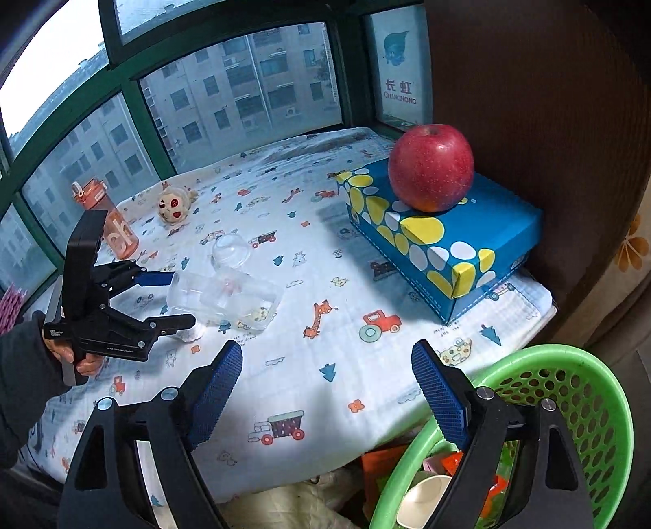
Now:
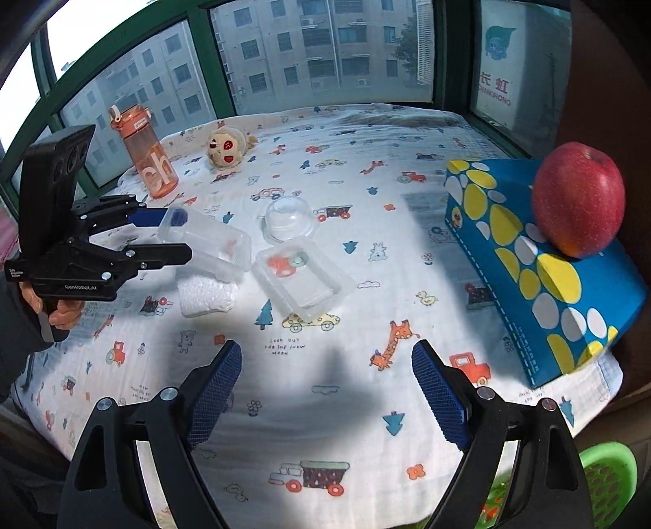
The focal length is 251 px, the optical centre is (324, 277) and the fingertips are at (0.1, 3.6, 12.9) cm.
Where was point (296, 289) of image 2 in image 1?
[243, 300]
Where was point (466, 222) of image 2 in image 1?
[358, 217]
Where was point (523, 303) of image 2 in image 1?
[404, 259]
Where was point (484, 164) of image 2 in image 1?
[366, 168]
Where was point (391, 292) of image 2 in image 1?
[311, 284]
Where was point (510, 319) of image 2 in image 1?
[409, 277]
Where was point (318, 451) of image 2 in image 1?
[278, 407]
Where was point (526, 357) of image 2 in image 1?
[430, 301]
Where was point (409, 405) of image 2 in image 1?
[337, 357]
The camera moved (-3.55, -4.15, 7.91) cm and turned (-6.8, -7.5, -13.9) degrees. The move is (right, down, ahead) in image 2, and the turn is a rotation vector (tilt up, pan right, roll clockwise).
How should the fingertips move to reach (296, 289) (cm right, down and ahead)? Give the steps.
In image 1: (243, 300)
Lens distortion: small
Corrected for the turn = (243, 300) rotated by (6.8, 7.5, 13.9) degrees = (278, 255)
Disparity in y = 255 - 289 = -34 px
Pixels from centre = 255 - 277 = -22 px
Depth = (focal length × move down - pixels from centre × move ahead) / disparity = (251 × (-4.15) - (-22) × 7.91) / (-34) = (-1041.65 - (-174.02)) / (-34) = -867.63 / (-34) = 25.5 cm
Right of the camera = (x - centre x) × depth / focal length = (296 - 324) × 25.5 / 251 = -2.8 cm
Down from the camera = (y - centre y) × depth / focal length = (289 - 277) × 25.5 / 251 = 1.2 cm
Offset = (right, down, depth) - fingertips = (-2.8, 1.2, 25.5) - (0.1, 3.6, 12.9) = (-2.9, -2.4, 12.6) cm
Would the fingertips close on that exact spot? no
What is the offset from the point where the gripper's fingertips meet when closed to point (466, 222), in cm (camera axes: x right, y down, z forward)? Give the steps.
In image 1: (358, 217)
Lens distortion: too large to triangulate
Depth ≈ 22.1 cm
Right of the camera ≈ 14.4 cm
Down from the camera ≈ -5.6 cm
Offset = (right, down, depth) - fingertips = (14.4, -5.6, 22.1) - (0.1, 3.6, 12.9) = (14.3, -9.2, 9.2) cm
Would the fingertips close on that exact spot? no
